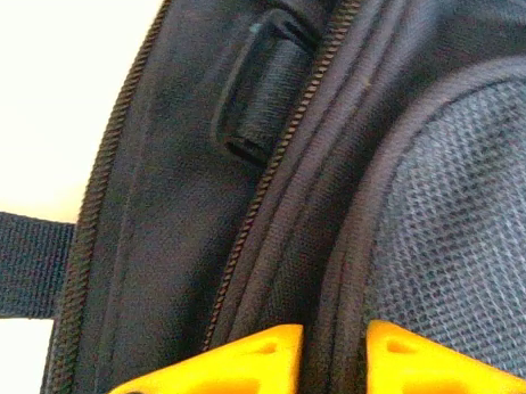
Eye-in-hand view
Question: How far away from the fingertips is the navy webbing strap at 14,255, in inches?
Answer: about 3.3 inches

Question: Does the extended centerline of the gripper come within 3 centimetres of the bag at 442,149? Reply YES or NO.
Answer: NO

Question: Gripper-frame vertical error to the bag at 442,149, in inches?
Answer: up 1.4 inches

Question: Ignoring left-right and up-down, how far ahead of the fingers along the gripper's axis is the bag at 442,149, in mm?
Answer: about 20 millimetres

